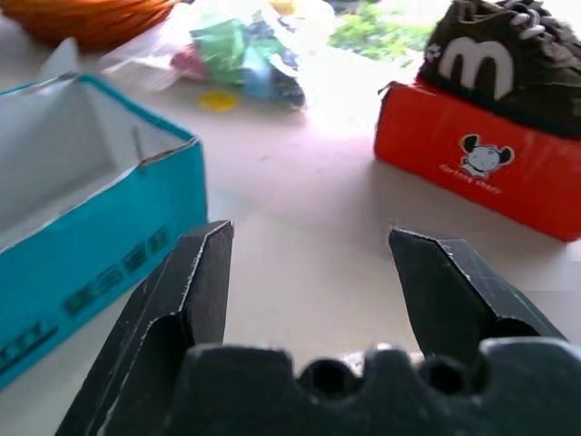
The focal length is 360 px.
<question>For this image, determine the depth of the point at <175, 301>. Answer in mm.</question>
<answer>63 millimeters</answer>
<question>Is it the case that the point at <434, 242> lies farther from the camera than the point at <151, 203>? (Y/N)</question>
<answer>N</answer>
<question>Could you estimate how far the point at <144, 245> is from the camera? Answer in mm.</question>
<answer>195 millimeters</answer>
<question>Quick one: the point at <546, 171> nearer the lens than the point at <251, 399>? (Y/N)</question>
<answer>N</answer>
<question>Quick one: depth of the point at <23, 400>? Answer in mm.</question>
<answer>166 millimeters</answer>
